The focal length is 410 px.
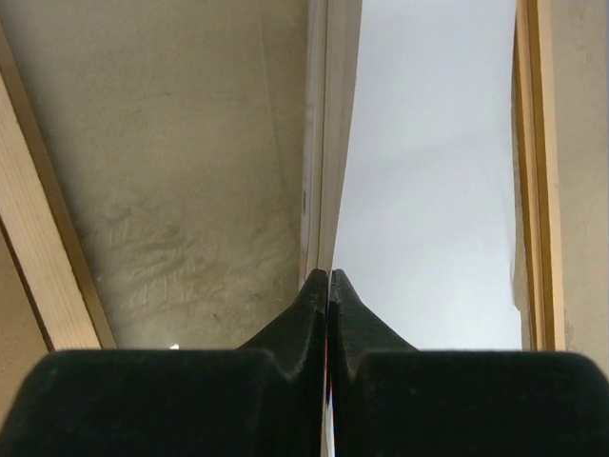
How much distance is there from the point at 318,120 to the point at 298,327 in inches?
6.08

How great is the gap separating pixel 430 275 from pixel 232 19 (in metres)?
0.196

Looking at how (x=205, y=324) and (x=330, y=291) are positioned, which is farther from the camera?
(x=205, y=324)

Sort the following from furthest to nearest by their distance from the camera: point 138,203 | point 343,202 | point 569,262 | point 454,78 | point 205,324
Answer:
1. point 569,262
2. point 454,78
3. point 343,202
4. point 205,324
5. point 138,203

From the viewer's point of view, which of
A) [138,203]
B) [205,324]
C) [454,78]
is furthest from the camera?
[454,78]

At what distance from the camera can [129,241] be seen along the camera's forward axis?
0.617 feet

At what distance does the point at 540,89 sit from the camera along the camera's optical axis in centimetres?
28.7

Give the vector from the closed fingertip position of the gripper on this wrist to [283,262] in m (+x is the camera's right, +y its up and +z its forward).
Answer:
(-0.020, -0.001, 0.076)

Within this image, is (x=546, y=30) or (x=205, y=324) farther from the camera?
(x=546, y=30)

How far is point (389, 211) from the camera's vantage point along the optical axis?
0.839 ft

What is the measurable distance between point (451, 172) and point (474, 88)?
61 millimetres

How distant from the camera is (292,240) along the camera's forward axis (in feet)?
0.743

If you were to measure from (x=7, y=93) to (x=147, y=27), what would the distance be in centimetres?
6.0

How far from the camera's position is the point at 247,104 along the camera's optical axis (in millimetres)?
206

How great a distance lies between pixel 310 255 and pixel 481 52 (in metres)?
0.188

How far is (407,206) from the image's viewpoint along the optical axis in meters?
0.262

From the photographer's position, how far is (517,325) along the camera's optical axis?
33.6 cm

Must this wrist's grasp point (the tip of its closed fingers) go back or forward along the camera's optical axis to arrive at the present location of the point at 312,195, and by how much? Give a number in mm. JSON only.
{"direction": "forward", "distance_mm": 76}

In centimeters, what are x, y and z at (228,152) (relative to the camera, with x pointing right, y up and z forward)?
(-3.6, 3.7, 20.5)

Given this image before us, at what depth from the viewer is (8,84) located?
0.531 ft

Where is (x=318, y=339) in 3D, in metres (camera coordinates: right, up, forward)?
(0.003, -0.023, 0.086)

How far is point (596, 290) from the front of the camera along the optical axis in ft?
1.290

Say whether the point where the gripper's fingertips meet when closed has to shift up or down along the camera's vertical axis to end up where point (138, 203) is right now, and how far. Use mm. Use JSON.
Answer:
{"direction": "up", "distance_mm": 29}

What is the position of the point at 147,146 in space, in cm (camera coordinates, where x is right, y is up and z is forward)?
(-6.9, 3.6, 18.7)

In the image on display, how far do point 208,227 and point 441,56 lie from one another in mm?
182

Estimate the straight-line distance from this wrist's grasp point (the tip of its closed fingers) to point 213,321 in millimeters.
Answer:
87
